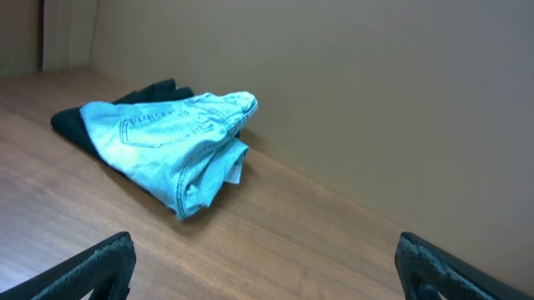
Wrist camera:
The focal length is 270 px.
Q: whats the distance to the denim @ (168, 142) from the gripper fingers
Answer in centimeters. A rough figure will do. Just the number.
A: 37
